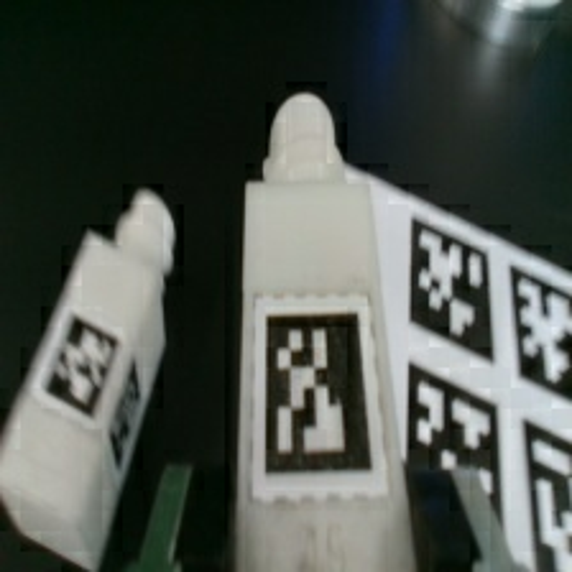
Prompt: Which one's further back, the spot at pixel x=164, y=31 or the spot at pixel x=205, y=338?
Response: Checking the spot at pixel x=164, y=31 against the spot at pixel x=205, y=338, the farther from the camera turns out to be the spot at pixel x=164, y=31.

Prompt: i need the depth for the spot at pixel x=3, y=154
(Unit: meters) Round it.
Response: From the lens, the spot at pixel x=3, y=154 is about 0.22 m away.

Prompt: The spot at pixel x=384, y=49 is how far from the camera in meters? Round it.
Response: The spot at pixel x=384, y=49 sits 0.31 m from the camera.

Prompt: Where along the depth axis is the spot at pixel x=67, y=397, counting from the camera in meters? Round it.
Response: The estimated depth of the spot at pixel x=67, y=397 from the camera is 0.15 m.

